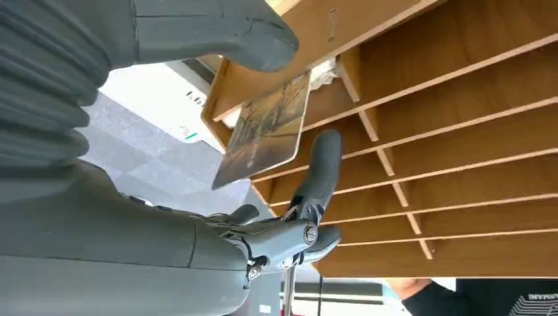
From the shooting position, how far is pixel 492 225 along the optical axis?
171mm

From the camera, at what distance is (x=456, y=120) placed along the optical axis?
0.140m

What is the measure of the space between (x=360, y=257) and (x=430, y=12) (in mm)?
184

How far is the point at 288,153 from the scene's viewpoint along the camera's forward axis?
118 mm

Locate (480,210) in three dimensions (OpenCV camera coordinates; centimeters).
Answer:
(12.7, 3.2, 17.9)

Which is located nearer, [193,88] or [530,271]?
[530,271]

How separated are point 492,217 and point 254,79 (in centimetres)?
17.2

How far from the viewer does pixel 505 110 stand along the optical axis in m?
0.128

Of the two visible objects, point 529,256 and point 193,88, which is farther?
point 193,88

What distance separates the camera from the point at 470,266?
191 mm

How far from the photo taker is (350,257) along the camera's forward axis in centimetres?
24.4

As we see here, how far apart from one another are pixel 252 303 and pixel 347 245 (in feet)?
3.725

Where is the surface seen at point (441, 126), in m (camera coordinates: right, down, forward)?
(0.082, -0.017, 0.144)

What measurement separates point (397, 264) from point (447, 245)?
39 mm

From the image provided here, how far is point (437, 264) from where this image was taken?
0.203 m

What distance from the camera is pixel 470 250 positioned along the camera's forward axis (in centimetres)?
19.5

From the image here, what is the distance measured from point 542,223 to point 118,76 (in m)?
0.305

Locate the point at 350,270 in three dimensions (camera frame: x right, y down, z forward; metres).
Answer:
(0.059, 0.093, 0.239)

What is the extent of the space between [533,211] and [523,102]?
7.6cm

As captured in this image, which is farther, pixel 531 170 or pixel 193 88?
pixel 193 88

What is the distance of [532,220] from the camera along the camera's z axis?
0.160m
